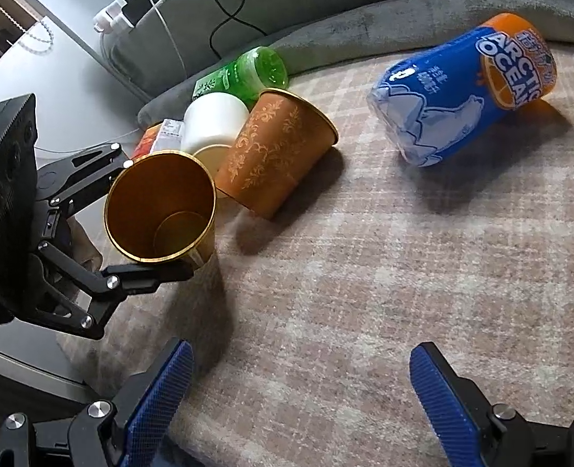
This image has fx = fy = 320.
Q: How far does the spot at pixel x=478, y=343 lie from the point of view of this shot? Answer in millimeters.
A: 125 mm.
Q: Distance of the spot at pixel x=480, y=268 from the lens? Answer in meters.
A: It's about 0.143 m away.
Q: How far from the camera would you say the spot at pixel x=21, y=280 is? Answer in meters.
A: Somewhere near 0.148 m.
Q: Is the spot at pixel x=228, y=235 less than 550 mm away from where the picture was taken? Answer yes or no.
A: yes
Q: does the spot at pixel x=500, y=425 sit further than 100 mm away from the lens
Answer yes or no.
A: no
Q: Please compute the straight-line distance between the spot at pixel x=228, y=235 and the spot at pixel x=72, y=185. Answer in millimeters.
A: approx 136 mm
